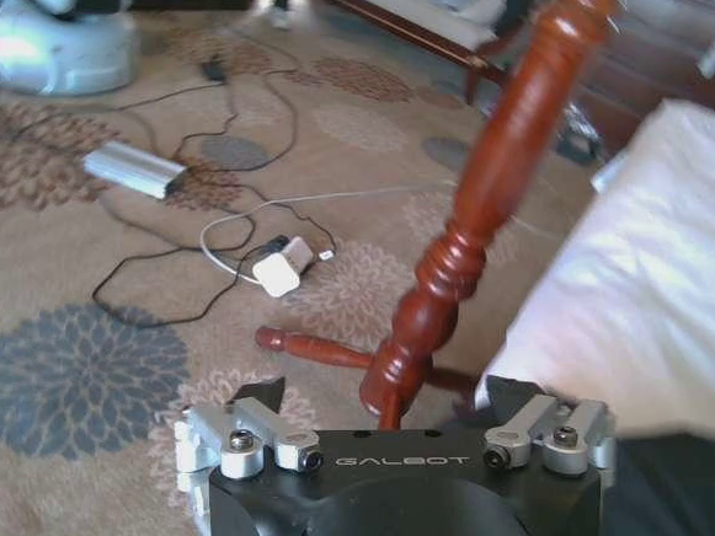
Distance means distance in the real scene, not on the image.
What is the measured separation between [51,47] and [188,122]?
47.0 centimetres

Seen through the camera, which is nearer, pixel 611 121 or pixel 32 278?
pixel 32 278

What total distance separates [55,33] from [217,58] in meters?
0.869

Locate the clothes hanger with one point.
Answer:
(483,210)

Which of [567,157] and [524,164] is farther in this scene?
[567,157]

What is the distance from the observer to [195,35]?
2524mm

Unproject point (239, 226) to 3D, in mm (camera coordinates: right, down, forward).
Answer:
(-347, -121, 1433)

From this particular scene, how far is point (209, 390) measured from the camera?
39.32 inches

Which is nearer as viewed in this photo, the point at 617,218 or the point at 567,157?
the point at 617,218

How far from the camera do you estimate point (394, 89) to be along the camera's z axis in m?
2.769

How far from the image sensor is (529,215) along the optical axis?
6.678ft

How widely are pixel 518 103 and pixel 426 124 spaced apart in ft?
6.529

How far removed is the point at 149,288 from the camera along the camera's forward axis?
1160mm

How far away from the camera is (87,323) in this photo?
3.412 ft

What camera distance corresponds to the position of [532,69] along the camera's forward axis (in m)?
0.560

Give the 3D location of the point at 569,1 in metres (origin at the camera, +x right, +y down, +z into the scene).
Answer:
(0.226, -0.285, 0.517)

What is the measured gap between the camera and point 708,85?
98.43 inches

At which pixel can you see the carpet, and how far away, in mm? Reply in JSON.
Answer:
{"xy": [76, 283], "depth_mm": 1115}

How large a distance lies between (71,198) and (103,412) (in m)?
0.695
